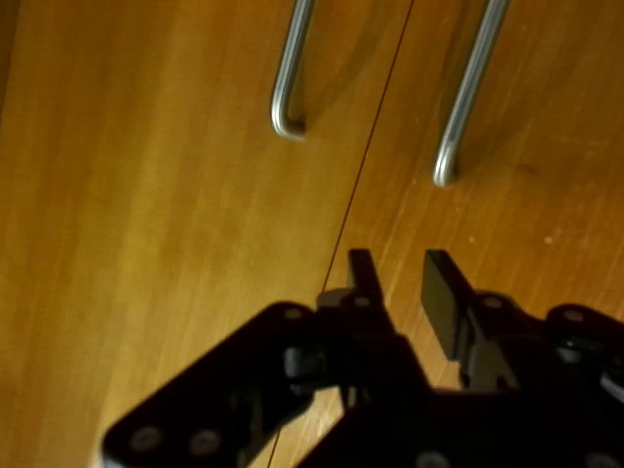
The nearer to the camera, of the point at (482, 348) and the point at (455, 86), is the point at (482, 348).
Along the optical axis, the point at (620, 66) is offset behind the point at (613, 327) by 8.6 cm.
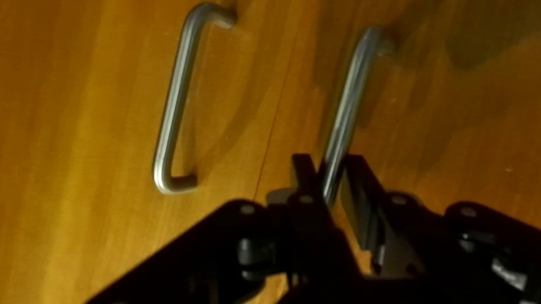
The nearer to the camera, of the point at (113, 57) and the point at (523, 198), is the point at (523, 198).
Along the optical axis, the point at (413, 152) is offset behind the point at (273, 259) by 5.9 cm.
